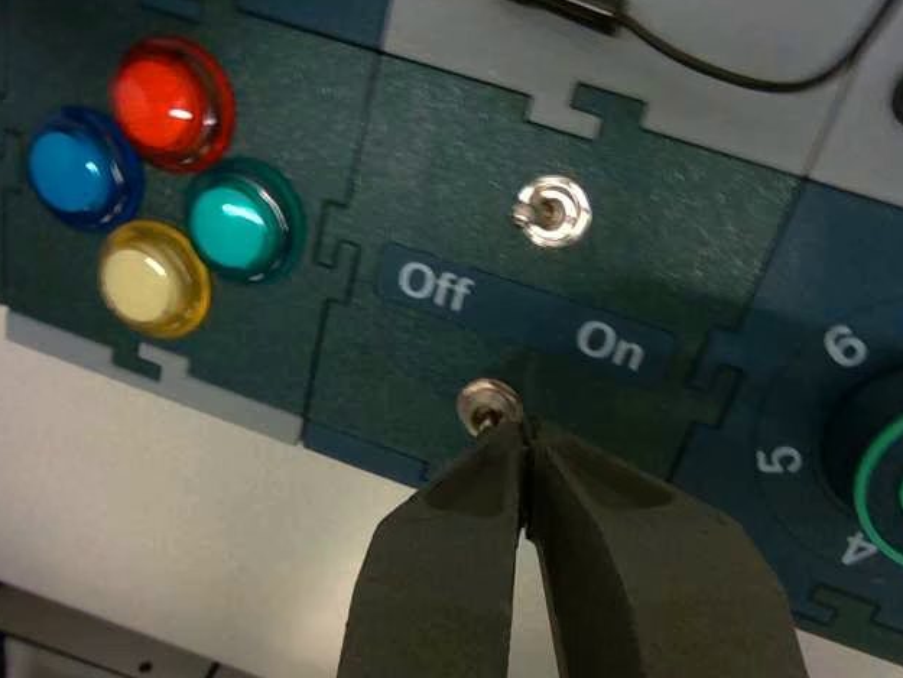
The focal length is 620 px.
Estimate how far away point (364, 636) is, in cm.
6.9
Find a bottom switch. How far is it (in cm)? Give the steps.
Location: (489, 404)
Opposite edges: (459, 415), (518, 393)
Size in pixels = sqrt((518 - 459)^2 + (415 - 393)^2) = 63 px
Actual size: about 1.7 cm
Depth = focal length * actual size / size in pixels = 620 * 1.7 / 63 = 16.7 cm
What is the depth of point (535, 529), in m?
0.12
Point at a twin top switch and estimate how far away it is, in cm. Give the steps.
Location: (549, 210)
Opposite edges: (520, 227), (586, 194)
Size in pixels = sqrt((586 - 520)^2 + (227 - 194)^2) = 74 px
Actual size: about 1.7 cm
Depth = focal length * actual size / size in pixels = 620 * 1.7 / 74 = 14.2 cm
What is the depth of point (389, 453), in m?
0.17
